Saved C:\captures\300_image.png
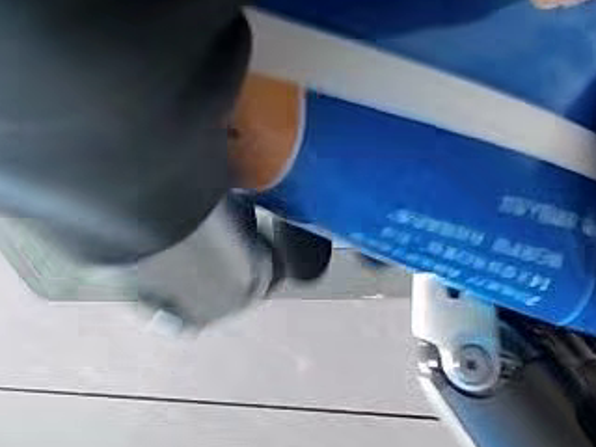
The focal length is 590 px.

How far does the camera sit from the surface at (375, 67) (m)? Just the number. 0.091
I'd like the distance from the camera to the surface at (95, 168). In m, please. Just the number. 0.072
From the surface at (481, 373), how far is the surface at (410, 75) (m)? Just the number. 0.082
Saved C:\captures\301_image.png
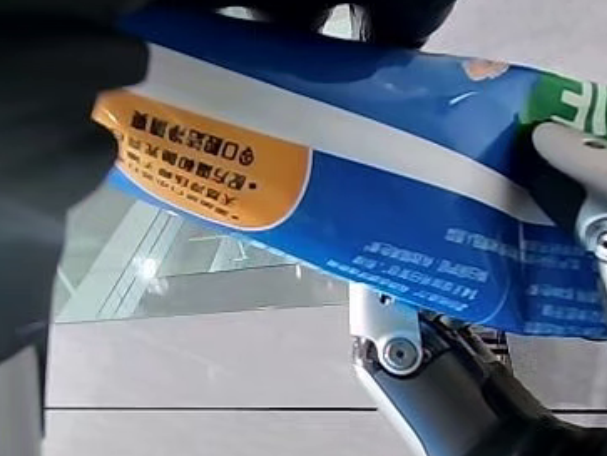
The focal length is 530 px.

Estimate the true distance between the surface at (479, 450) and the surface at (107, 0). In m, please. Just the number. 0.121
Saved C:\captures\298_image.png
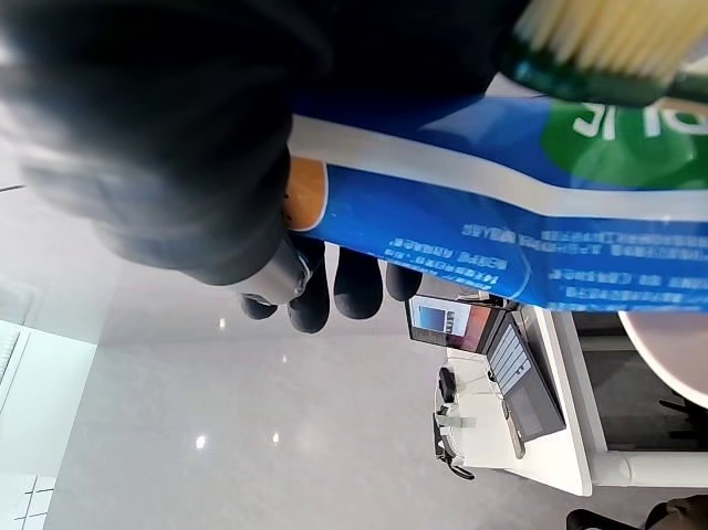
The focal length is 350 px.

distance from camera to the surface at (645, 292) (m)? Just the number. 0.086
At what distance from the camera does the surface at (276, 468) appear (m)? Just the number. 1.288
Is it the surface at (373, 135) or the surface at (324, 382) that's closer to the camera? surface at (373, 135)
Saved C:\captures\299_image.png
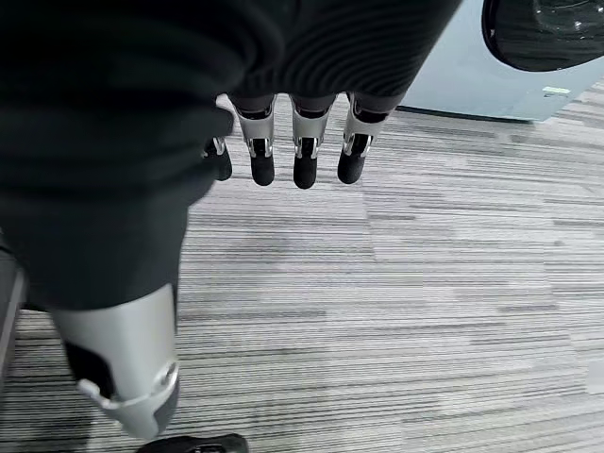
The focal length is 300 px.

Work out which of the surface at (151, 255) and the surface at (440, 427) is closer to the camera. surface at (151, 255)
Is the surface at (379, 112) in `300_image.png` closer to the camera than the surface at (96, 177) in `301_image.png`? no
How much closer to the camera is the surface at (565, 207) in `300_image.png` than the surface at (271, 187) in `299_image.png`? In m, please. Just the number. 0.589
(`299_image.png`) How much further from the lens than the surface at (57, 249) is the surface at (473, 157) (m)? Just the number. 0.764
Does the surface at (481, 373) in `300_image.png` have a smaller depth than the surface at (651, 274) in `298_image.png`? no
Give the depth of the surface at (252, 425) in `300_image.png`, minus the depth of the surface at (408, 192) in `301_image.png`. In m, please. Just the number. 0.652
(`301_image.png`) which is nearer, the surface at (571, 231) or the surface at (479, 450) surface at (571, 231)
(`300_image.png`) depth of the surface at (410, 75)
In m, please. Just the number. 0.090
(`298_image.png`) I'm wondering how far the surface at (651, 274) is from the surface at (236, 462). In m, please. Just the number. 1.482
